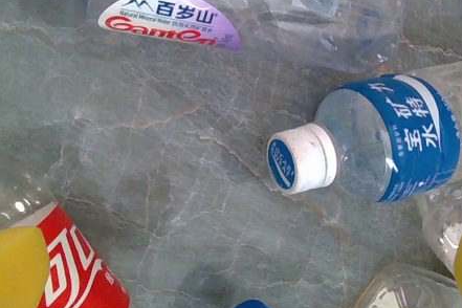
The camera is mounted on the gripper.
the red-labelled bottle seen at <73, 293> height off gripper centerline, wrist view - down: 4.2 cm
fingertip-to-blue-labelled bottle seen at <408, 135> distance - 12.3 cm
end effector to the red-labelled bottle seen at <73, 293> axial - 2.0 cm
